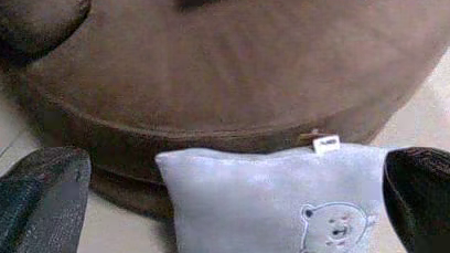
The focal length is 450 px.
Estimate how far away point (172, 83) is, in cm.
50.1
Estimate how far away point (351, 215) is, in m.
0.47
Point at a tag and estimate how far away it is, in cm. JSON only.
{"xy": [324, 145], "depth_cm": 48.7}
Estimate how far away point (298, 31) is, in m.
0.51
